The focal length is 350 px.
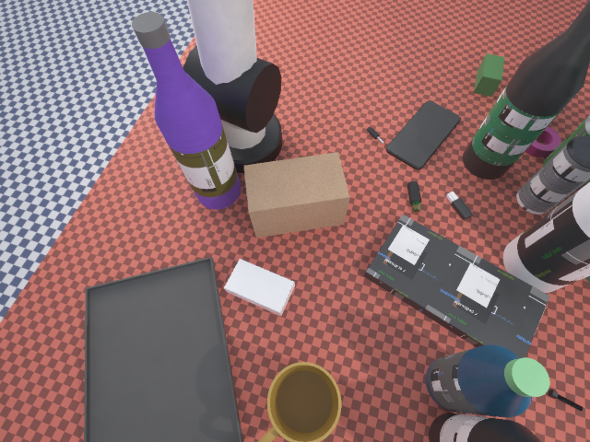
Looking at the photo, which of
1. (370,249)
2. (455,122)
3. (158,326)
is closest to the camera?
(158,326)

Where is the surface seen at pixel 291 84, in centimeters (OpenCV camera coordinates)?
(-0.6, -27.3, 70.7)

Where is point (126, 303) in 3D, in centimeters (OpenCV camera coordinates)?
(-24.5, 12.0, 51.5)

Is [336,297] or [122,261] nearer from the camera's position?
[336,297]

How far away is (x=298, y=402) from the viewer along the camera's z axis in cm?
45.1

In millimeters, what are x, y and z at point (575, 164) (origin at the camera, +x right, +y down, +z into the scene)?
(361, -73, 455)

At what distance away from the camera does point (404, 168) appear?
610mm

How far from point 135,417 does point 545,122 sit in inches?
25.93

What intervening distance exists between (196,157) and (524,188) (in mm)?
496

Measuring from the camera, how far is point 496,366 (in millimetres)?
325

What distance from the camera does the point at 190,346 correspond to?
19.14 inches

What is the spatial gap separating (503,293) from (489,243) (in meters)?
0.088

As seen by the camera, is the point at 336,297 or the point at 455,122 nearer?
the point at 336,297

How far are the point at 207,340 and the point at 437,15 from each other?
0.819 metres

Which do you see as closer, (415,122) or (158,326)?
(158,326)

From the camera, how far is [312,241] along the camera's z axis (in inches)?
21.81

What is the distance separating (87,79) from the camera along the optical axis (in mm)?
1919

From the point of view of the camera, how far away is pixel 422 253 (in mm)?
515

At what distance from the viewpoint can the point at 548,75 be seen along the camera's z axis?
16.56 inches

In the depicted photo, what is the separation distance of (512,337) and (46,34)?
106.74 inches

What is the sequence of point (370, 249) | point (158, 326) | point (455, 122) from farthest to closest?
1. point (455, 122)
2. point (370, 249)
3. point (158, 326)

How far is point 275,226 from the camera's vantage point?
1.753 ft

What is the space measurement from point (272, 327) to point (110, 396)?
227 mm
